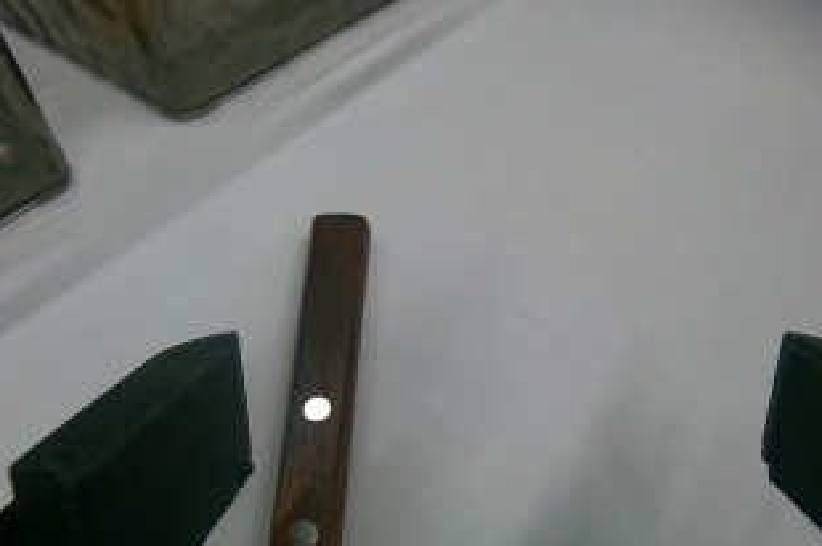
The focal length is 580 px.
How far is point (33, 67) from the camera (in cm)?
20.0
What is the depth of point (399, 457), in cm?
13.2
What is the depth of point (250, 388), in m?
0.138
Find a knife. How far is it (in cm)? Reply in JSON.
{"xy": [306, 526], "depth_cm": 11.1}
